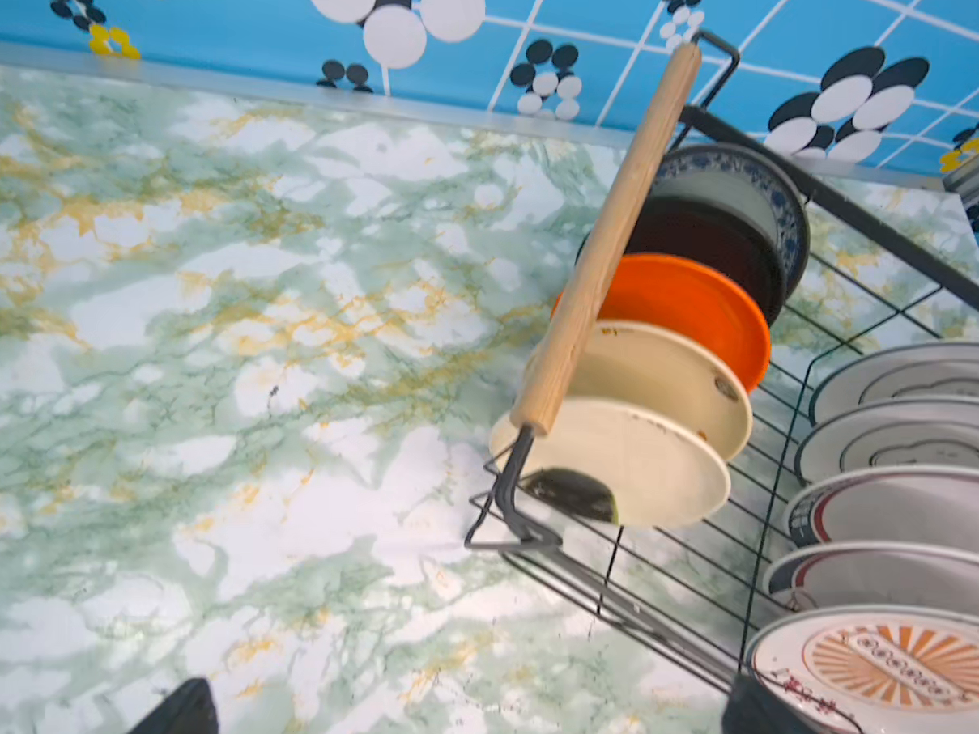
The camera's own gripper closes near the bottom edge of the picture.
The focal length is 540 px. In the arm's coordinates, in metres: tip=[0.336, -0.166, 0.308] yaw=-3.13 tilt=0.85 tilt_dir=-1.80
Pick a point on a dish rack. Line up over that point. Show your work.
Dish rack: pixel (668, 587)
Spot straight below the gripper: (345, 635)
Offset right in the picture ≈ 0.247 m
Offset up in the picture ≈ 0.030 m
Picture right, in the arm's axes = (cos(yaw), sin(yaw)) = (cos(-3.13), sin(-3.13)) = (-1.000, -0.012)
Picture up, in the arm's axes = (-sin(yaw), cos(yaw)) = (0.012, -1.000)
Move = offset right * picture right + offset up * picture up = 0.247 * (-1.000, -0.012) + 0.030 * (0.012, -1.000) = (-0.247, -0.033) m
New position = tip + move = (0.336, -0.166) + (-0.247, -0.033) = (0.089, -0.199) m
Distance to move = sqrt((-0.247)^2 + (-0.033)^2) = 0.249 m
Lined up before the move (within 0.02 m)? 0.249 >= 0.02, so no
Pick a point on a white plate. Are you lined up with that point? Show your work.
White plate: pixel (921, 679)
Spot straight below the gripper: (345, 635)
Offset right in the picture ≈ 0.361 m
Offset up in the picture ≈ -0.026 m
Picture right, in the arm's axes = (cos(yaw), sin(yaw)) = (cos(-3.13), sin(-3.13)) = (-1.000, -0.012)
Picture up, in the arm's axes = (-sin(yaw), cos(yaw)) = (0.012, -1.000)
Move = offset right * picture right + offset up * picture up = 0.361 * (-1.000, -0.012) + (-0.026) * (0.012, -1.000) = (-0.361, 0.022) m
New position = tip + move = (0.336, -0.166) + (-0.361, 0.022) = (-0.025, -0.144) m
Distance to move = sqrt((-0.361)^2 + 0.022^2) = 0.362 m
Lined up (within 0.02 m)? 0.362 >= 0.02, so no
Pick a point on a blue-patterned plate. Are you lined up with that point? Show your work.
Blue-patterned plate: pixel (727, 176)
Spot straight below the gripper: (345, 635)
Offset right in the picture ≈ 0.241 m
Offset up in the picture ≈ 0.288 m
Picture right, in the arm's axes = (cos(yaw), sin(yaw)) = (cos(-3.13), sin(-3.13)) = (-1.000, -0.012)
Picture up, in the arm's axes = (-sin(yaw), cos(yaw)) = (0.012, -1.000)
Move = offset right * picture right + offset up * picture up = 0.241 * (-1.000, -0.012) + 0.288 * (0.012, -1.000) = (-0.238, -0.291) m
New position = tip + move = (0.336, -0.166) + (-0.238, -0.291) = (0.098, -0.457) m
Distance to move = sqrt((-0.238)^2 + (-0.291)^2) = 0.376 m
Lined up (within 0.02 m)? 0.376 >= 0.02, so no
